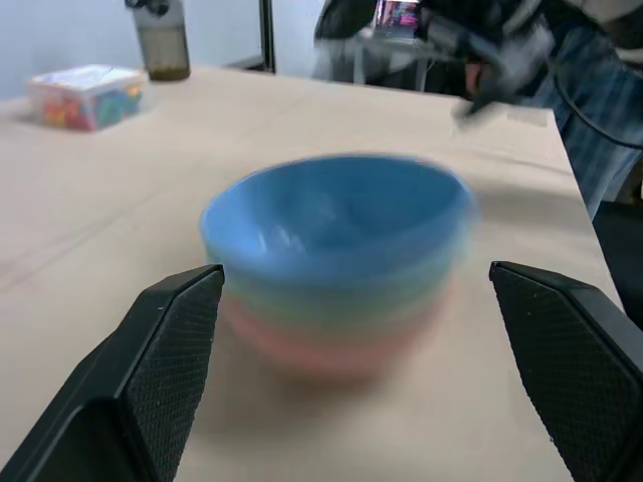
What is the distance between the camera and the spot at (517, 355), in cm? 9.1
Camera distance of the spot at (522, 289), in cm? 8.9
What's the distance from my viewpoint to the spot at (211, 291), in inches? 3.7
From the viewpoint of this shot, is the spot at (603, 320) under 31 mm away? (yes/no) No
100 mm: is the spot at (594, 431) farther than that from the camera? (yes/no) No
